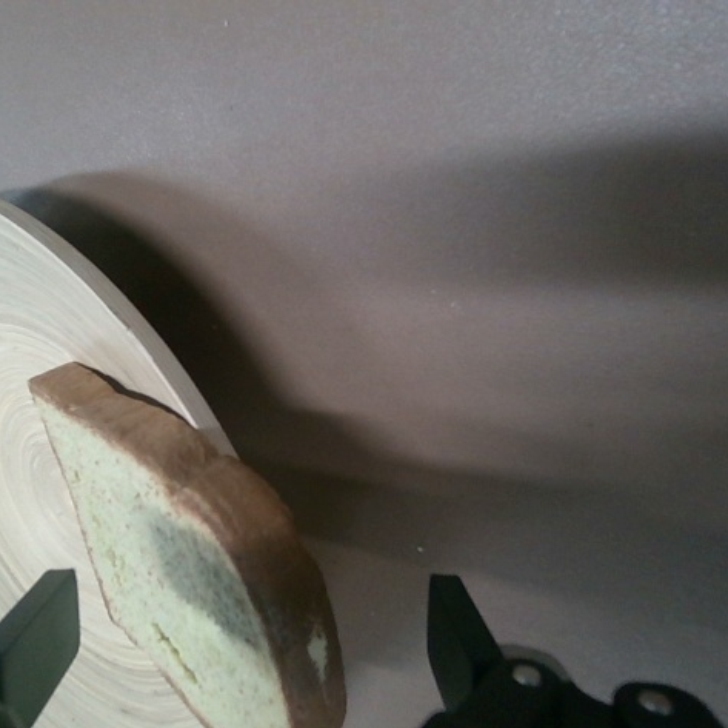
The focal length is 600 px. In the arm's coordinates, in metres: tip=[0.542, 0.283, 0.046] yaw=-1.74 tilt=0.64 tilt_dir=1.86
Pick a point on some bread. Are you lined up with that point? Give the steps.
Bread: at (207, 562)
Where the gripper would land if it went straight down: (258, 588)
Gap right in the picture ≈ -0.005 m
Gap up in the picture ≈ 0.016 m
Picture right, in the arm's axes = (cos(yaw), sin(yaw)) = (cos(-1.74), sin(-1.74)) = (-0.168, -0.986)
Picture up, in the arm's axes = (-sin(yaw), cos(yaw)) = (0.986, -0.168)
Move = gap right × picture right + gap up × picture up = -0.005 × (-0.168, -0.986) + 0.016 × (0.986, -0.168) = (0.017, 0.002) m
New position = tip + move = (0.542, 0.283) + (0.017, 0.002) = (0.559, 0.285) m
Distance to move = √(0.017² + 0.002²) = 0.017 m
Lined up (within 0.02 m)? 0.017 < 0.02, so yes
